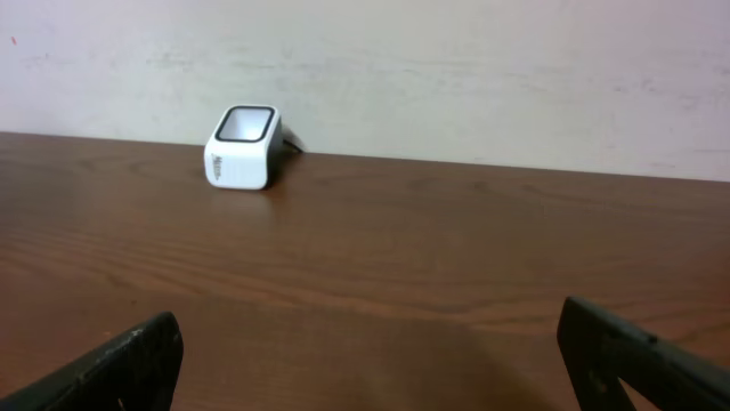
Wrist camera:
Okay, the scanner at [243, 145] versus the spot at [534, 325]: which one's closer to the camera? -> the spot at [534, 325]
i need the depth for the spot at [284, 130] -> ~61.0 cm
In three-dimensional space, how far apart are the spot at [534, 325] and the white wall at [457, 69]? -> ~36.2 cm
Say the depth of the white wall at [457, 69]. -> ~52.2 cm
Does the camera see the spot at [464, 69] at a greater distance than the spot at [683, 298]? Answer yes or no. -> yes
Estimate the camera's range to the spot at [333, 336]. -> ~29.7 cm
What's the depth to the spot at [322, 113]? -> ~58.5 cm
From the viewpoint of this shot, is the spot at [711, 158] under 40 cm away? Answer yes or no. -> no
